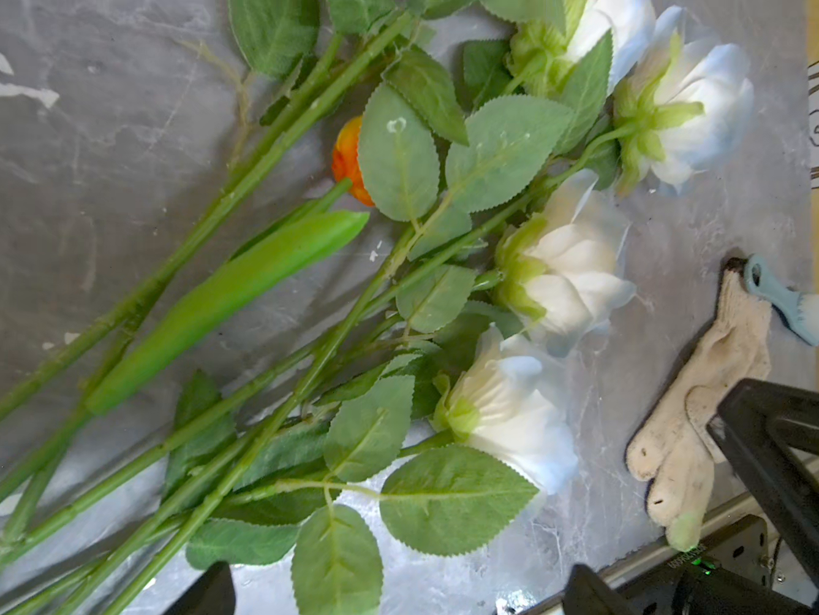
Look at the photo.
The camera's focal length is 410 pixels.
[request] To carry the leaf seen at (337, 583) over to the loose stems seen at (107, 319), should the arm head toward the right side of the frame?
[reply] No
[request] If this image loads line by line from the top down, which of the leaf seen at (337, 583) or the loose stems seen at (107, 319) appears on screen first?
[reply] The loose stems
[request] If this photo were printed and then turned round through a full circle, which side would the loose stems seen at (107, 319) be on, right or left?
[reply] Left
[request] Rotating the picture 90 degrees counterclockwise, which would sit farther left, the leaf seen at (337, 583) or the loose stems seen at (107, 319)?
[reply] The loose stems
